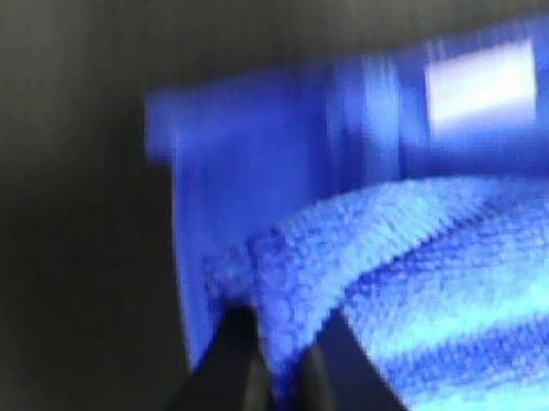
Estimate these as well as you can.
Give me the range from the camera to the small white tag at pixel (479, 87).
0.170m
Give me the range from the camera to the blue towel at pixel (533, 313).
0.166m
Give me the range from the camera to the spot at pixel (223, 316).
0.111m
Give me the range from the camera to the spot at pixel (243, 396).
0.089m
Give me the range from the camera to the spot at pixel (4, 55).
0.157m
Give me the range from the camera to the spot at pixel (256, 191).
0.167m
